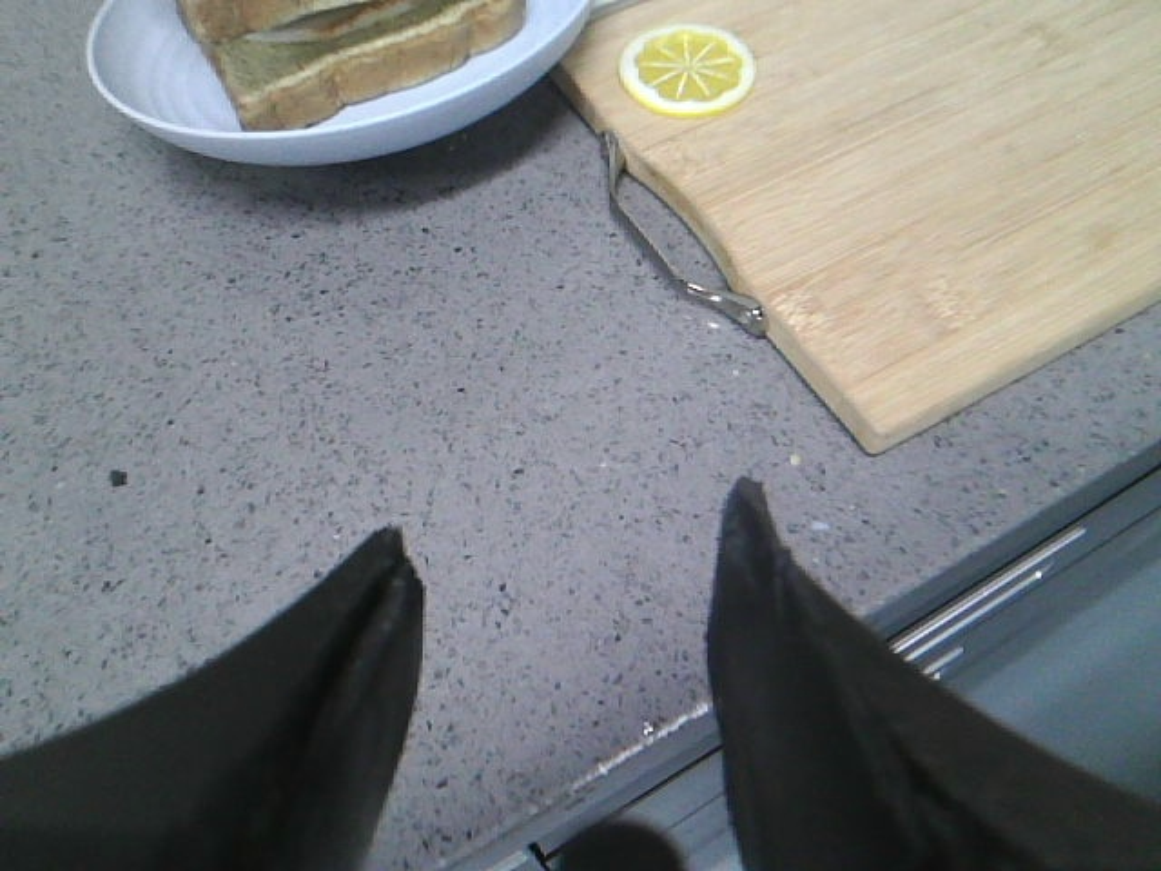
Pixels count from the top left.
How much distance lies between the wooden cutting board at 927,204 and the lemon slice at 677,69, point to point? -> 4.8 inches
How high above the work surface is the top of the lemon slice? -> 0.8 inches
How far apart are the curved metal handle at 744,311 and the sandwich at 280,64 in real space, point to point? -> 8.3 inches
